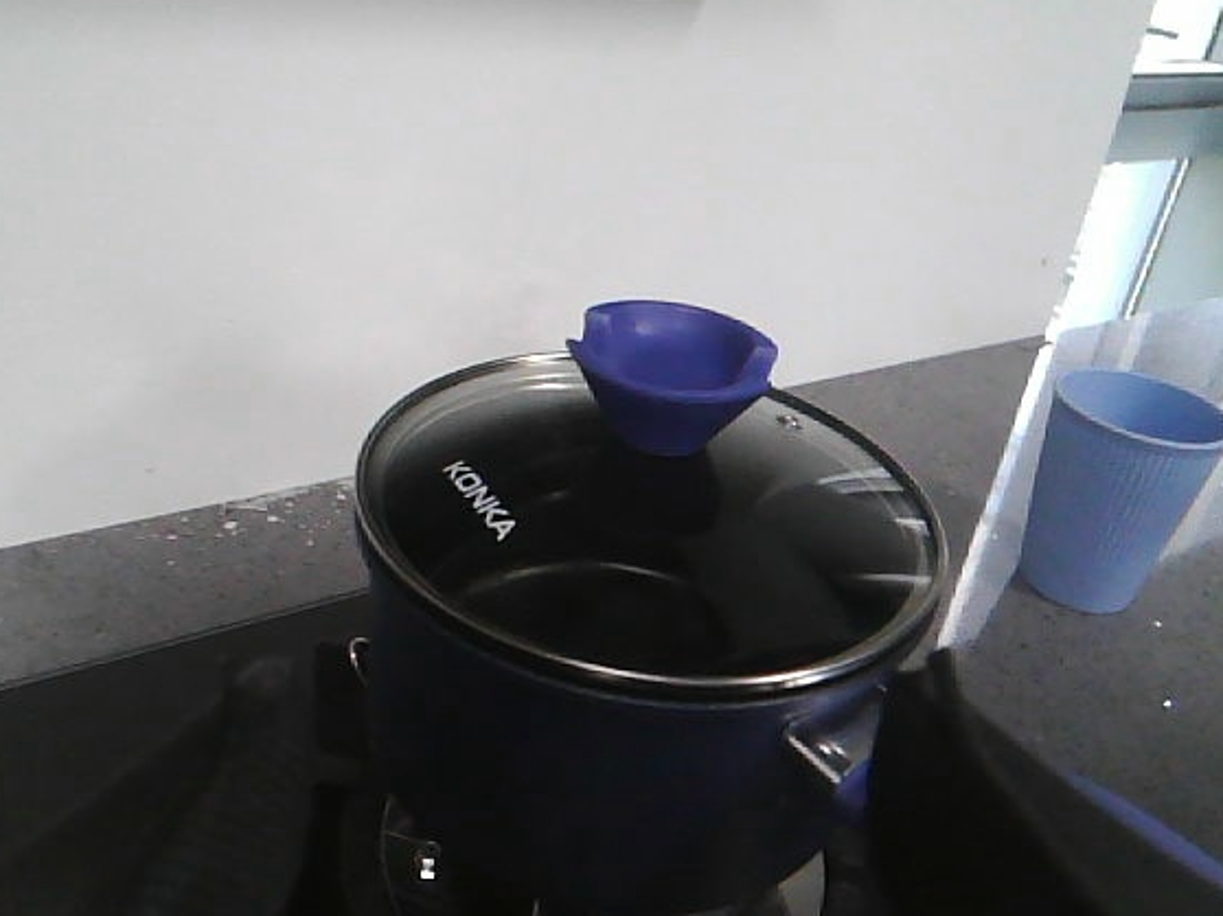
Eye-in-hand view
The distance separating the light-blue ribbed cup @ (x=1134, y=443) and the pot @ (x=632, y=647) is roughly 338mm.
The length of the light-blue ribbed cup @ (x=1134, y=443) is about 123mm.
